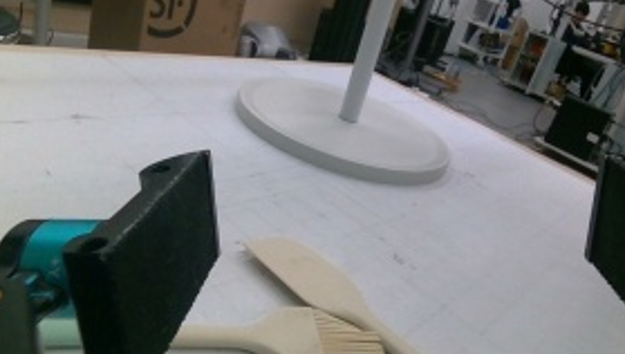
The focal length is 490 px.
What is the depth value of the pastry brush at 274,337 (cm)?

The pastry brush at 274,337 sits about 20.2 centimeters away.

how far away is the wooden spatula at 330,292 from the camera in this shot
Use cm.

Roughly 24.4 centimeters from the viewpoint.

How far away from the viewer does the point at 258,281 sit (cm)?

It's 24.1 centimeters away.

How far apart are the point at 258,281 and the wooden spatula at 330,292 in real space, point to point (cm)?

Close to 3.6 centimeters.

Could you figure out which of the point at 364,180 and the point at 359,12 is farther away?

The point at 359,12 is further.

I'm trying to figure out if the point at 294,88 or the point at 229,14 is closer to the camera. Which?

Looks like the point at 294,88.

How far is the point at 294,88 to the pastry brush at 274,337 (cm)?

33.8 centimeters or so.

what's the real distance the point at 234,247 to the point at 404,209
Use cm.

Just about 14.2 centimeters.

